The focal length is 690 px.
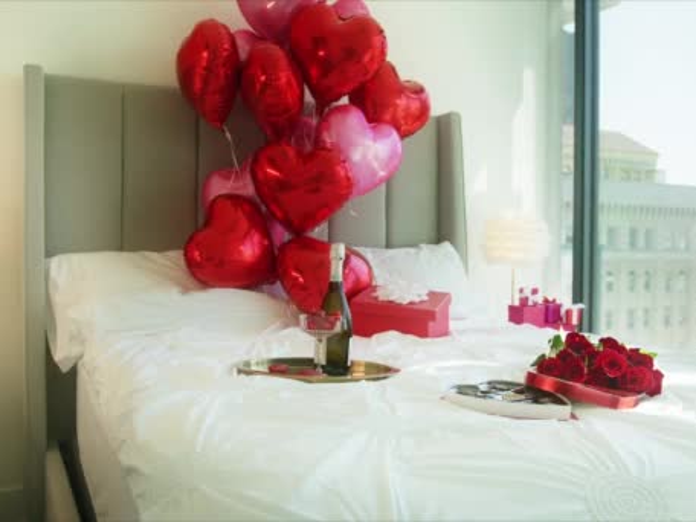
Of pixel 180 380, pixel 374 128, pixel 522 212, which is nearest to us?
pixel 180 380

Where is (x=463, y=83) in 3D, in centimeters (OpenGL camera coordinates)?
(55, 85, -329)

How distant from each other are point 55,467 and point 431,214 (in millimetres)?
1712

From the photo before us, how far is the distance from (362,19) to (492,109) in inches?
54.3

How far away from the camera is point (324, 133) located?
2215mm

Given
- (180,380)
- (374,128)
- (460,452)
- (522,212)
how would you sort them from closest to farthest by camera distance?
(460,452)
(180,380)
(374,128)
(522,212)

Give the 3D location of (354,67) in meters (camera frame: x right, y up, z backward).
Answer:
(0.02, 0.62, -2.20)

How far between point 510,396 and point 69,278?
1.49 m

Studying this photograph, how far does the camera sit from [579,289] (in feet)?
11.1

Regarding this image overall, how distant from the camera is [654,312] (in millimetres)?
3231

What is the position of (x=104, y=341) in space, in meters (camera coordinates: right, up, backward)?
(-0.63, -0.21, -1.81)

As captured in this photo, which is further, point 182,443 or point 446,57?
point 446,57

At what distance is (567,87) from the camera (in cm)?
351

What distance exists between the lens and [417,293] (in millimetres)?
2101

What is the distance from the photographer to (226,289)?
2192 millimetres

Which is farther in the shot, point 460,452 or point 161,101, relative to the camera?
point 161,101

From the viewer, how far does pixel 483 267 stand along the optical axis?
11.0ft

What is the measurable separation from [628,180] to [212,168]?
2011mm

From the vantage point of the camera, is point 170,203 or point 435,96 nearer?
point 170,203

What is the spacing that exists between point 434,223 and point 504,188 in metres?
0.67

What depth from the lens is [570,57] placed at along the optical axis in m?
3.50

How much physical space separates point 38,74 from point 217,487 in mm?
1717

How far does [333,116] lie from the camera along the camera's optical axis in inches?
87.7
